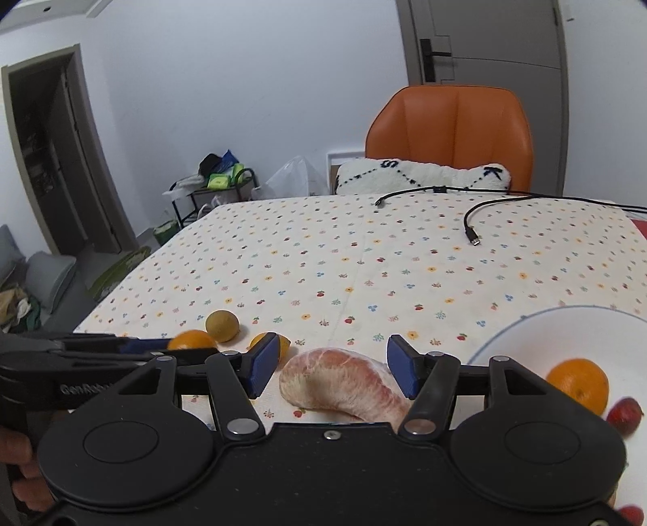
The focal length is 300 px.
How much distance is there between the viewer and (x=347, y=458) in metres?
0.049

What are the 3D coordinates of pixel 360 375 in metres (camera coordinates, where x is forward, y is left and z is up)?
(0.172, -0.017, -0.064)

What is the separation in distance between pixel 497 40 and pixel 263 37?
1.260 metres

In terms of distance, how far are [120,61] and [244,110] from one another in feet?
4.462

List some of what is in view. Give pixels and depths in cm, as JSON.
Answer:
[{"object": "pomelo segment", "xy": [343, 384], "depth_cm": 17.1}, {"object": "plate", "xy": [538, 331], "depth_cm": 14.9}]

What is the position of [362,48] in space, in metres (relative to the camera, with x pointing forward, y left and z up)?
(1.254, -0.152, 1.128)

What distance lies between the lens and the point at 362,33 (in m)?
1.202

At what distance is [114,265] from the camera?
2212mm

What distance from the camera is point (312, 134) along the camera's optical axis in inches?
63.47

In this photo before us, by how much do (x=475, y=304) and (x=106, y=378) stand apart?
0.825 feet

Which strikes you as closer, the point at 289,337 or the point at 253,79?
the point at 289,337

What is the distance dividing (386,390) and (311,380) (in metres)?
0.047

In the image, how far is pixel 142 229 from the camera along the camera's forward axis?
243.0cm

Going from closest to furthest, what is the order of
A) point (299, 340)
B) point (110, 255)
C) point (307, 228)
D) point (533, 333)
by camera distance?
point (533, 333), point (299, 340), point (307, 228), point (110, 255)

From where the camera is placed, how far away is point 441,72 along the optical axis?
47.61 inches

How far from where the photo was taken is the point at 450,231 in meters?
0.328

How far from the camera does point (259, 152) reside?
1760 millimetres

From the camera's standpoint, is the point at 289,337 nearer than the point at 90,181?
Yes
